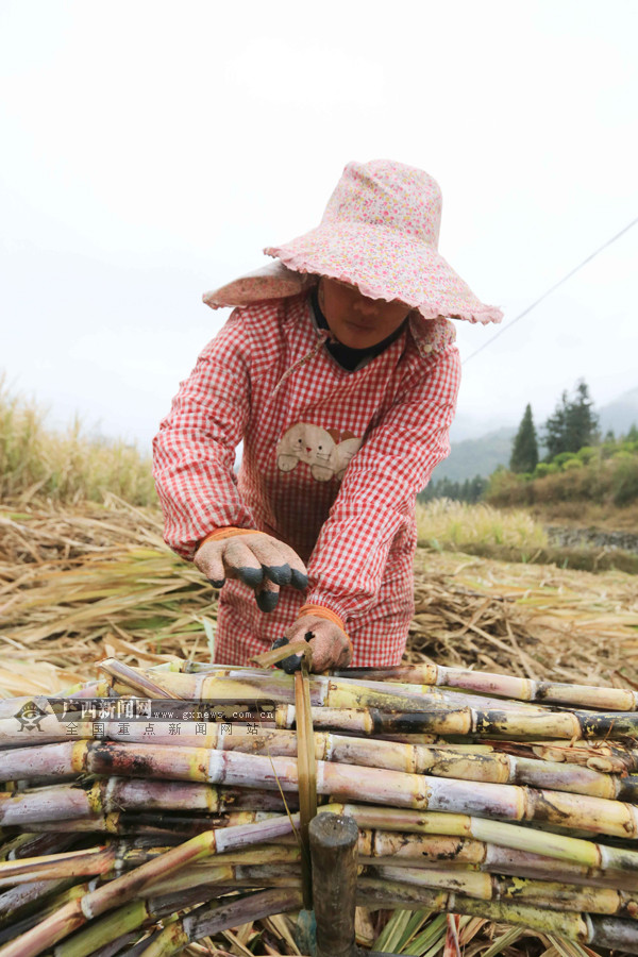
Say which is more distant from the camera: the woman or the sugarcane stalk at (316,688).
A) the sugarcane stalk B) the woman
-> B)
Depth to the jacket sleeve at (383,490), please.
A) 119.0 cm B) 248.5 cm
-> A)
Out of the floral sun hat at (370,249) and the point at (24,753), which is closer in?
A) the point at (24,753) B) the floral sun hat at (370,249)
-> A)
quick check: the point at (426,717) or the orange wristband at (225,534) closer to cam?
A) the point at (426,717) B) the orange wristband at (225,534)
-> A)
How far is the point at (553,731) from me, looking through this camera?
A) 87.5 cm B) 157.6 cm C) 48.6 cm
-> A)
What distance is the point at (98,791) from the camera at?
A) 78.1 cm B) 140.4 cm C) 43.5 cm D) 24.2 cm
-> A)
